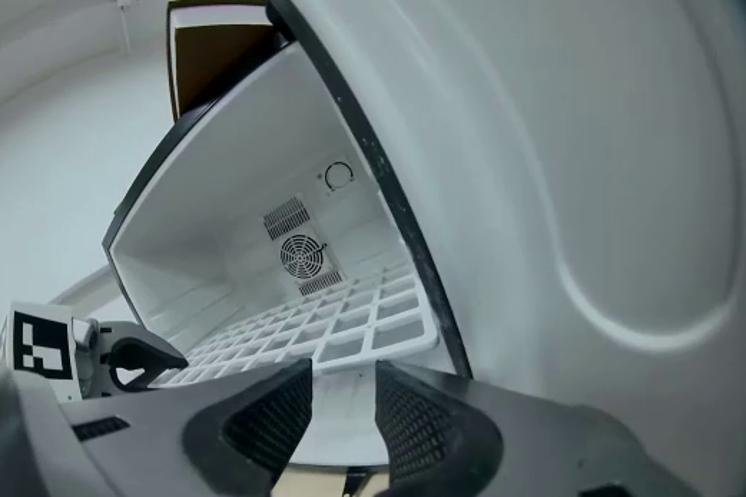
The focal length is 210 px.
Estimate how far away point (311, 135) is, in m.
0.26
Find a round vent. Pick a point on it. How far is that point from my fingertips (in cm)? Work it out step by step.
Where the fingertips would meet: at (331, 354), depth: about 10.7 cm
Round vent: at (301, 252), depth: about 38.0 cm
Forward = object depth - fingertip depth = 38.0 - 10.7 = 27.3 cm
Right of the fingertips: about -7.0 cm
Down from the fingertips: about -5.3 cm
Straight-line distance = sqrt(forward^2 + right^2 + down^2) = sqrt(27.3^2 + (-7.0)^2 + (-5.3)^2) = 28.7 cm
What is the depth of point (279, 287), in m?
0.42
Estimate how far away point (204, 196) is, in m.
0.26
